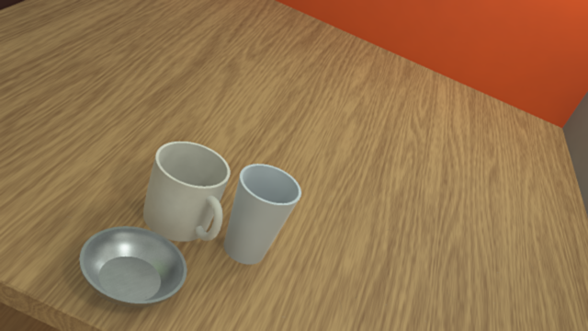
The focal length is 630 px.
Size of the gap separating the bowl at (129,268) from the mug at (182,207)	2.7 centimetres
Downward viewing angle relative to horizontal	31 deg
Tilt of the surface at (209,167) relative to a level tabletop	89 deg
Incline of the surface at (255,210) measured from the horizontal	84 deg
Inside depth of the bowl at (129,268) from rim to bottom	2.3 centimetres
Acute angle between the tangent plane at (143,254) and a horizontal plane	35 deg
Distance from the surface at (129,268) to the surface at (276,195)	19.0 centimetres
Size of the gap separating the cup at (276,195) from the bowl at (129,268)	7.1 centimetres
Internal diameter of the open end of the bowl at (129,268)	10.3 centimetres
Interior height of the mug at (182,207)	7.8 centimetres
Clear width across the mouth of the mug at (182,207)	8.1 centimetres
